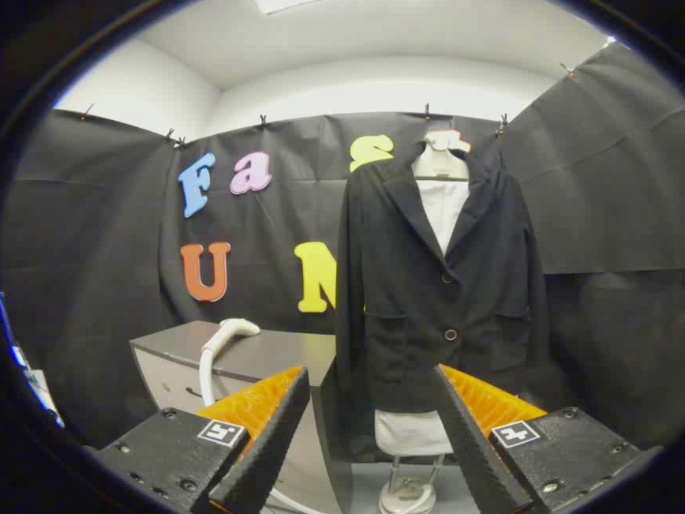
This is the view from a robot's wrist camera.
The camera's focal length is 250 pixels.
The distance between the lens and the surface at x=385, y=178 is 49.8 centimetres.
From the surface at x=386, y=358 to the surface at x=232, y=216 it is 90.8 centimetres.
The surface at x=222, y=211 has a depth from the camera of 102.1 centimetres.
Out of the surface at x=232, y=216 and the surface at x=363, y=380, the one further from the camera is the surface at x=232, y=216.
The surface at x=386, y=358 sits 43.6 centimetres from the camera.
